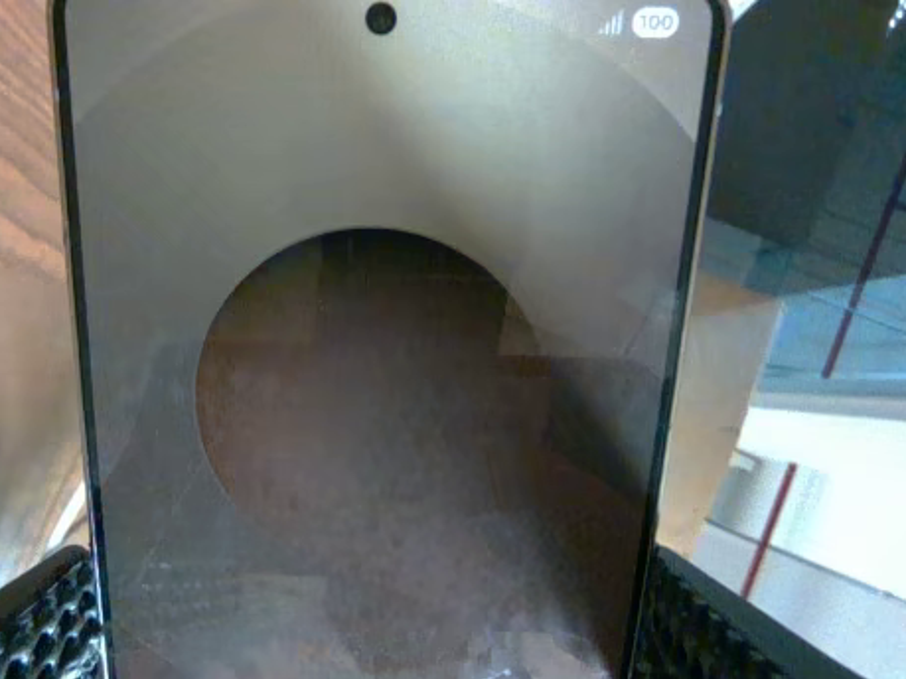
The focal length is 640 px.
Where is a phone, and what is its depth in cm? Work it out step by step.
Pixel: (385, 180)
Edges: (81, 355), (676, 355)
Span in the image = 676 − 81 = 595 px
Physical span ≈ 7.7 cm
Distance from the camera = focal length × physical span / span in the image = 640 × 7.7 / 595 = 8.3 cm
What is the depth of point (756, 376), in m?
0.973
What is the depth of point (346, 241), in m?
0.080
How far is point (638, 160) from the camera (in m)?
0.076
